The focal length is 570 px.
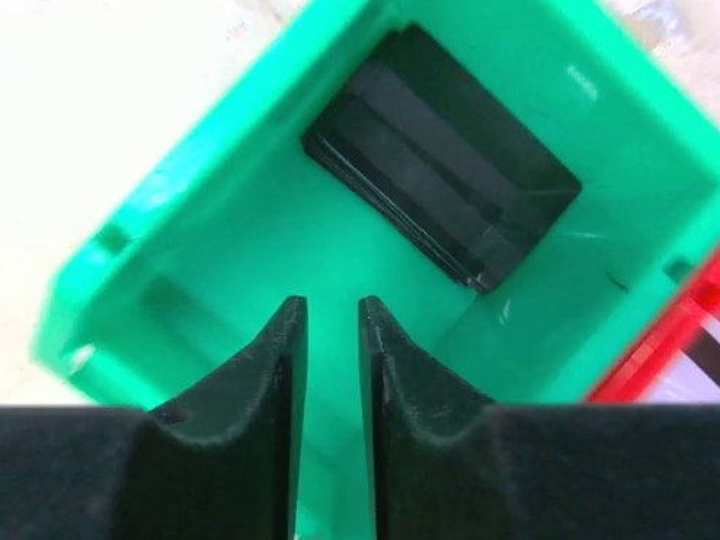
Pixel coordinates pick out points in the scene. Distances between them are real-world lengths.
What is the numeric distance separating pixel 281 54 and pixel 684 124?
10.2 centimetres

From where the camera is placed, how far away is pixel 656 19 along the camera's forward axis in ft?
0.719

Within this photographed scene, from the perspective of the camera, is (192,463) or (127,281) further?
(127,281)

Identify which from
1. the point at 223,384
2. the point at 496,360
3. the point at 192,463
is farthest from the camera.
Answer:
the point at 496,360

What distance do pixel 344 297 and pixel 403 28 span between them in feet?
0.316

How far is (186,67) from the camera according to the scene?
0.637ft

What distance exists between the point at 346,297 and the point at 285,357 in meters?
0.111

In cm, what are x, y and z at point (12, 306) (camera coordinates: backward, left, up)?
(-19.5, 12.2, -1.3)

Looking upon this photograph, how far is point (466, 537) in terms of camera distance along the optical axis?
0.116ft

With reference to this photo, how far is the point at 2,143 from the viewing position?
0.616 ft

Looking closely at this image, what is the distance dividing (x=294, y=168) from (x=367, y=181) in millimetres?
26

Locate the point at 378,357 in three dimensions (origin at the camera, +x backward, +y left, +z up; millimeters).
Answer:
(-100, -3, -15)

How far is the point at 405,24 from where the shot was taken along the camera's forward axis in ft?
0.625

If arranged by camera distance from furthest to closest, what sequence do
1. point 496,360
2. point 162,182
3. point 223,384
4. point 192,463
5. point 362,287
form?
1. point 362,287
2. point 496,360
3. point 162,182
4. point 223,384
5. point 192,463

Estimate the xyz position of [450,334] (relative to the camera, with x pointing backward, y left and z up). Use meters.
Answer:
(-0.218, -0.034, -0.024)

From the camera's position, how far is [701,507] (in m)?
0.032

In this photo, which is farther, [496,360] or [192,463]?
[496,360]

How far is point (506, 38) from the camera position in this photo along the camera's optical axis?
164mm

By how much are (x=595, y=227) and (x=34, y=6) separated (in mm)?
202

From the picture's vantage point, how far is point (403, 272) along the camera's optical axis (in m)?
0.214

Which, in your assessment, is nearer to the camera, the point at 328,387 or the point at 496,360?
the point at 496,360

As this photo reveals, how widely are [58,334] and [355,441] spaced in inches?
4.68

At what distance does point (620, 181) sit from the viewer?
184mm
